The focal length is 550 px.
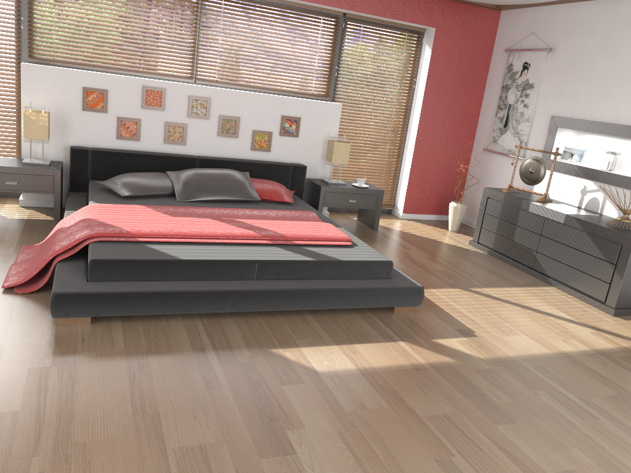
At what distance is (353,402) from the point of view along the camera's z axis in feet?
8.02

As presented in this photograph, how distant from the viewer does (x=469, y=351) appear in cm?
312

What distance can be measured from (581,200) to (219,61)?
3639 millimetres

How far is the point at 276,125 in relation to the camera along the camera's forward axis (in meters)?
5.38

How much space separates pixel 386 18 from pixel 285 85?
1242 mm

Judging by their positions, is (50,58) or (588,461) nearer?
(588,461)

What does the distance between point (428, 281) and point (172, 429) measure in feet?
8.61

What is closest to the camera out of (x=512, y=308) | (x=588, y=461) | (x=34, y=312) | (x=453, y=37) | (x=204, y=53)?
(x=588, y=461)

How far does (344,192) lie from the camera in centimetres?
538

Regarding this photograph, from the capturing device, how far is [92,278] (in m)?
2.89

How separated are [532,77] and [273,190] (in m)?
2.95

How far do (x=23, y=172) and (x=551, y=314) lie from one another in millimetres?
4135

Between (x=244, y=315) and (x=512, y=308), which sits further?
(x=512, y=308)

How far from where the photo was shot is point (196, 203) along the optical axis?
4.38 m

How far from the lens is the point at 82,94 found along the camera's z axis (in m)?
4.68

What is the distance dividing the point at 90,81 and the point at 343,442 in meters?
3.88

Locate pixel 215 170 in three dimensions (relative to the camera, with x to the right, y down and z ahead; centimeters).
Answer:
(-85, -56, 463)

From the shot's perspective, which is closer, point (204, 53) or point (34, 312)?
point (34, 312)

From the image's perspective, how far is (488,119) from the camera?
619 centimetres

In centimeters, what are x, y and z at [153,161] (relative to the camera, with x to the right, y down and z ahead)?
(-144, -67, 487)

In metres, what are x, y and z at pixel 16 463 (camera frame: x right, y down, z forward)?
(-0.99, 0.75, 1.82)

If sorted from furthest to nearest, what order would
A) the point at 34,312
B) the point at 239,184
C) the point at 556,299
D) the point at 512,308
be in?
the point at 239,184, the point at 556,299, the point at 512,308, the point at 34,312

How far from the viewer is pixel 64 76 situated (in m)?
4.59
